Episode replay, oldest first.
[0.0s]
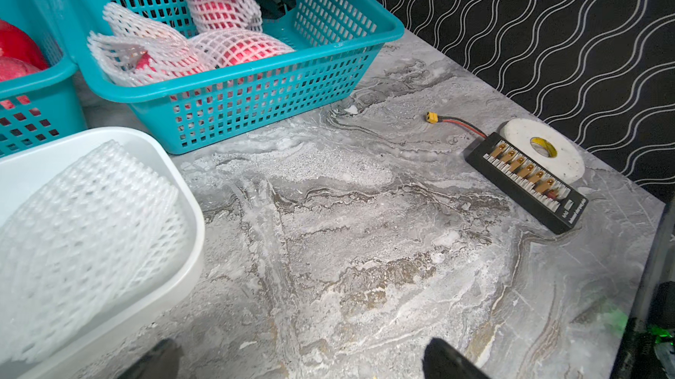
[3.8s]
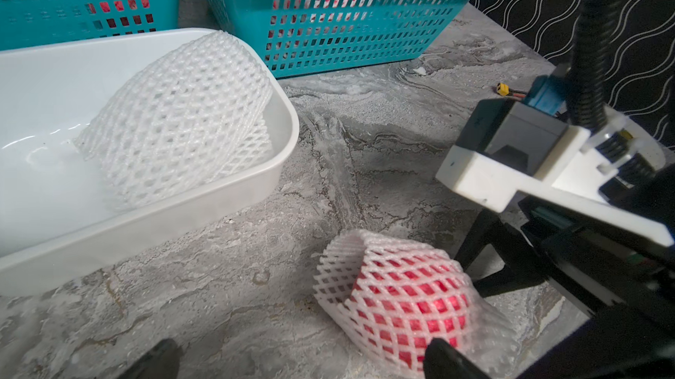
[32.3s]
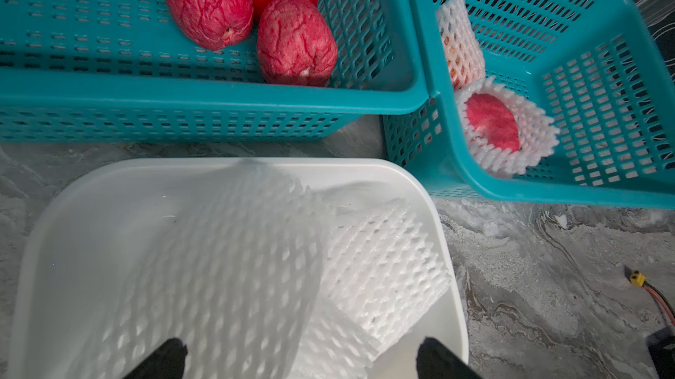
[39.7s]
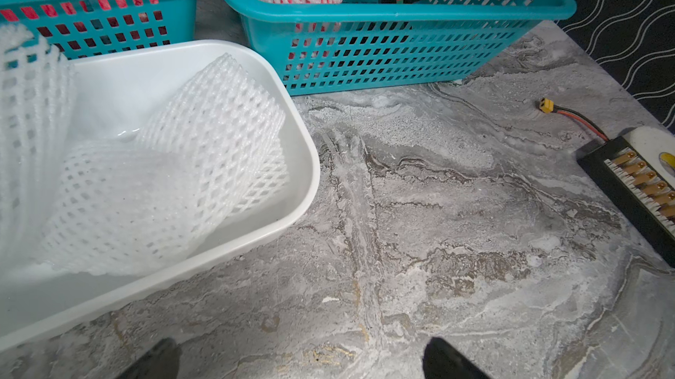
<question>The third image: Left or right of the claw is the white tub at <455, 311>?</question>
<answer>Right.</answer>
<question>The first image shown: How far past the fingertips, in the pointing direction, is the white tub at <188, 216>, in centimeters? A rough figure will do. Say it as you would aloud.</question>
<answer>Twelve centimetres.</answer>
